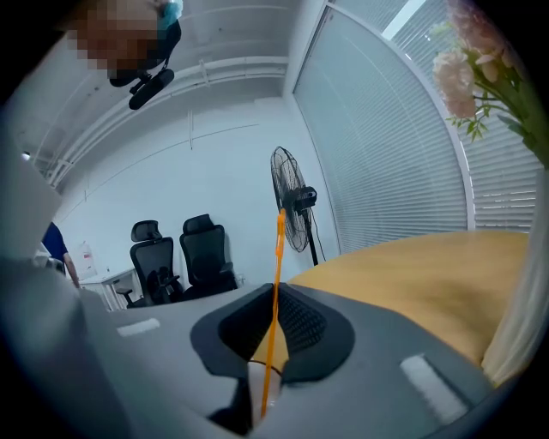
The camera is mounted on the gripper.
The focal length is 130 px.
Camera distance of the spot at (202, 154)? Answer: 1.41 m
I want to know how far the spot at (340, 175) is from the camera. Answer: 1.07 m
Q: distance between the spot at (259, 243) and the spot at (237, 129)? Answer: 1.49 m
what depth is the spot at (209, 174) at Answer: 1.42 m
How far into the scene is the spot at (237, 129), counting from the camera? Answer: 1.48 m
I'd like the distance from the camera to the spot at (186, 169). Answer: 1.38 m
